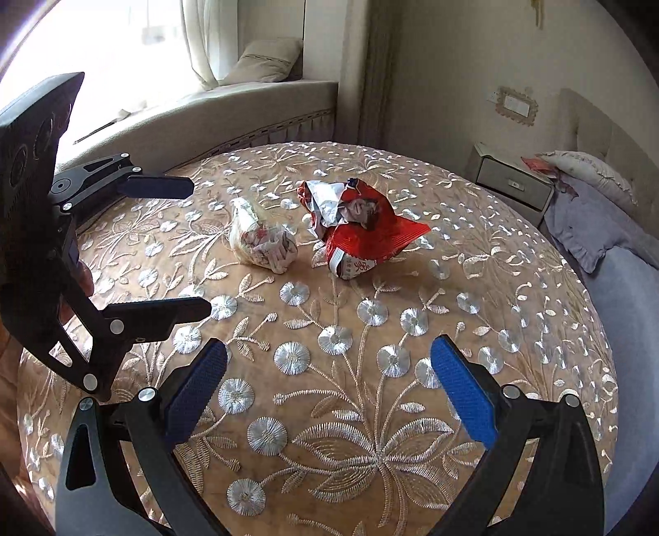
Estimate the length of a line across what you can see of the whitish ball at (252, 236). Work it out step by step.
Real span ≈ 6.3 cm
Endpoints: (232, 222), (291, 264)
Apparent span = sqrt((291 - 232)^2 + (264 - 222)^2) = 72 px
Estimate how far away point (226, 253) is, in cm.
23.5
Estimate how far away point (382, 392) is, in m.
0.149
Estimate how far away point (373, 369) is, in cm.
16.1
